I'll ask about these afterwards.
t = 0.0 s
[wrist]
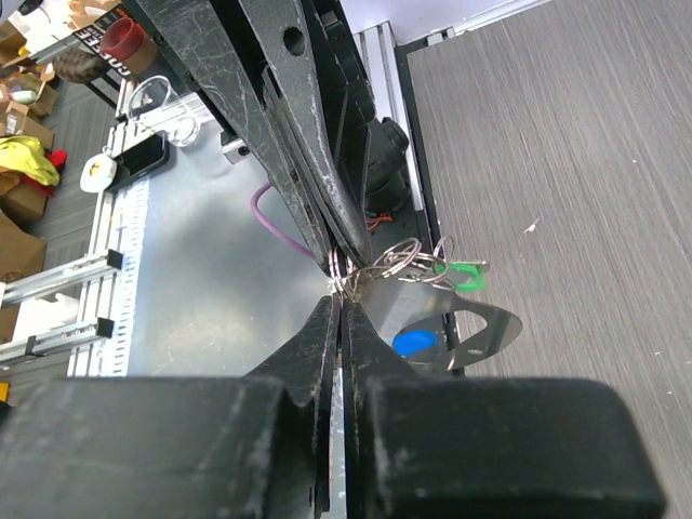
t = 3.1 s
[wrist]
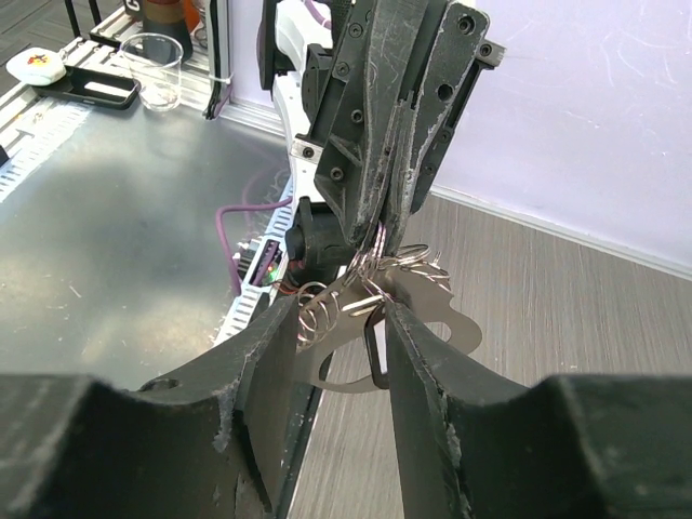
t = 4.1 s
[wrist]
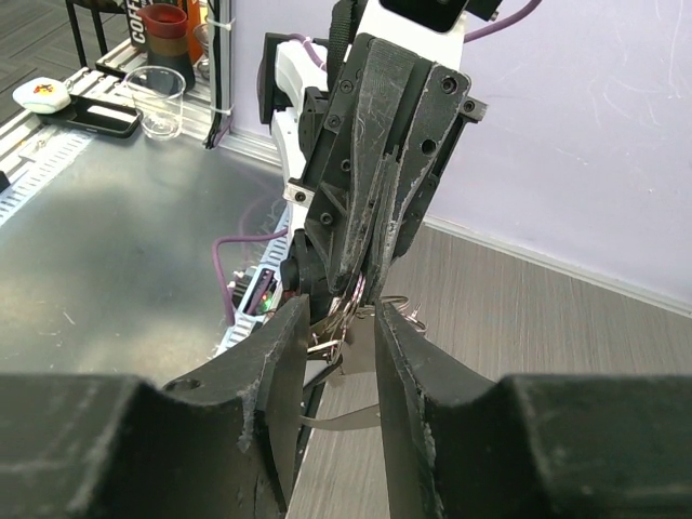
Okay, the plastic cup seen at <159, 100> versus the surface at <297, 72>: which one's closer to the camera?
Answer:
the surface at <297, 72>
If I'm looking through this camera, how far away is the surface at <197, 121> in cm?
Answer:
76.6 cm
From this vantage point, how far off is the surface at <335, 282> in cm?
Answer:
17.4 cm
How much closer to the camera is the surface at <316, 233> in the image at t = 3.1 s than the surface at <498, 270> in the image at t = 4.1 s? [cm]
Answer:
25.5 cm
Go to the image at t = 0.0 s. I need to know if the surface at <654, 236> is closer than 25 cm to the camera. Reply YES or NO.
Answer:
NO
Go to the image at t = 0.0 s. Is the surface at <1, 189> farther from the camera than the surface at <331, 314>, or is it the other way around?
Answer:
the surface at <1, 189>
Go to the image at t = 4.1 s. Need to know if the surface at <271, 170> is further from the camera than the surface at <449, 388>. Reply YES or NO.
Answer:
YES
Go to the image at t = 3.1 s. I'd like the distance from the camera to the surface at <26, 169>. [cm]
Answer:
58.7 cm
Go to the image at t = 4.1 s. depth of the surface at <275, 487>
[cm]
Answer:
8.4 cm
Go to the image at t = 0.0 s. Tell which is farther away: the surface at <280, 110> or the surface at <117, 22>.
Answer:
the surface at <117, 22>
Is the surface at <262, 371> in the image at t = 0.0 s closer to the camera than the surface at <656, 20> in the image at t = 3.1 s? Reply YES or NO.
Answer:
YES
